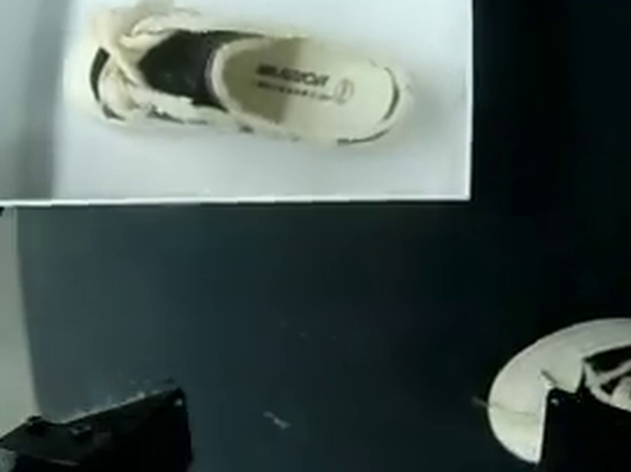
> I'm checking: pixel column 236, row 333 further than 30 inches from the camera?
no
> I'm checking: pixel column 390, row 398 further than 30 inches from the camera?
no
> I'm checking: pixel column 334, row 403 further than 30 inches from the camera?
no
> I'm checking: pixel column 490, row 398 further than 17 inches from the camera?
no
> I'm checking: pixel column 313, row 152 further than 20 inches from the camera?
no
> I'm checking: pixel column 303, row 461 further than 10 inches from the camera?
yes
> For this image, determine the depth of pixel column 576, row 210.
approx. 12.4 inches
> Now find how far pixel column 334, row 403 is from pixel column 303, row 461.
approx. 2.4 inches
